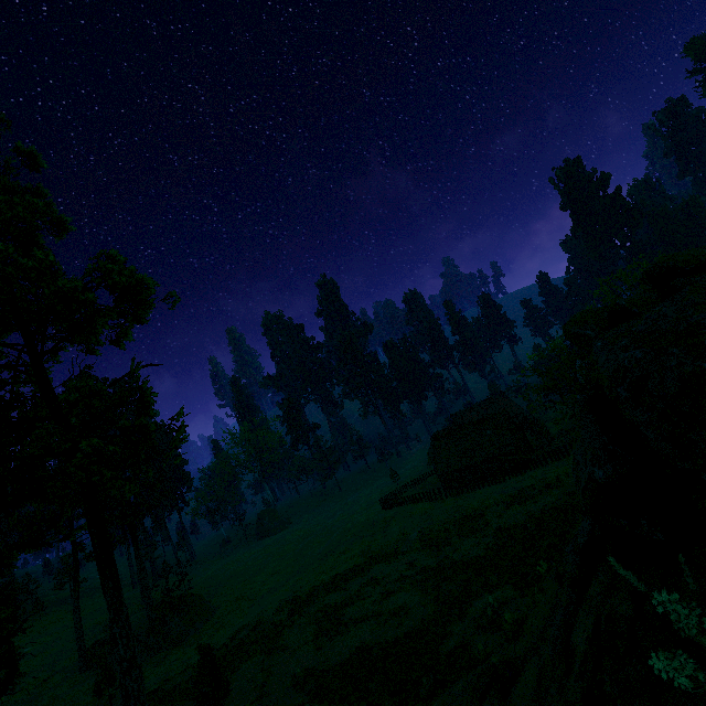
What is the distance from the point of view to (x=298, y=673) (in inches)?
685

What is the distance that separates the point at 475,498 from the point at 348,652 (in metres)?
22.7

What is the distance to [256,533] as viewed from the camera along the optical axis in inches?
2884

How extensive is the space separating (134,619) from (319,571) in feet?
107

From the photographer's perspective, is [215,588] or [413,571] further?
[215,588]

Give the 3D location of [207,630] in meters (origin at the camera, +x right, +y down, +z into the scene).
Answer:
(-14.46, 27.66, 35.19)

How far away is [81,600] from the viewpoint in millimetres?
66250

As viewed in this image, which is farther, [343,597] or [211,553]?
[211,553]

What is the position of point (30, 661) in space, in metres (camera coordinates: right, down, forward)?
(-41.45, 39.60, 45.34)

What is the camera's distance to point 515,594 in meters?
14.3

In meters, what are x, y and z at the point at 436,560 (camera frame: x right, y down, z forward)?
(6.55, 16.36, 27.77)

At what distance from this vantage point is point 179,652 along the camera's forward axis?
109ft

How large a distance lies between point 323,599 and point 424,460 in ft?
171

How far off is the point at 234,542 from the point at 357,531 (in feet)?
153

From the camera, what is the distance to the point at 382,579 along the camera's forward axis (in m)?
27.9

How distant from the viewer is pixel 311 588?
107ft

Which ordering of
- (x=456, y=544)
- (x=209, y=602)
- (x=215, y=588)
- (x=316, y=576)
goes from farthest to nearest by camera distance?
1. (x=215, y=588)
2. (x=209, y=602)
3. (x=316, y=576)
4. (x=456, y=544)

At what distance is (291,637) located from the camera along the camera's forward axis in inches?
977

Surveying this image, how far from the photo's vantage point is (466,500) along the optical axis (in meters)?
37.9

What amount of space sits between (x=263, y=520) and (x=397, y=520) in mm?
44944

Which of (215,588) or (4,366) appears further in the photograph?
(215,588)

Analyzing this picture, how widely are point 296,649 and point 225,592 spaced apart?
2813 centimetres

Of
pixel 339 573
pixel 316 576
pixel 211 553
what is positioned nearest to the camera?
pixel 339 573
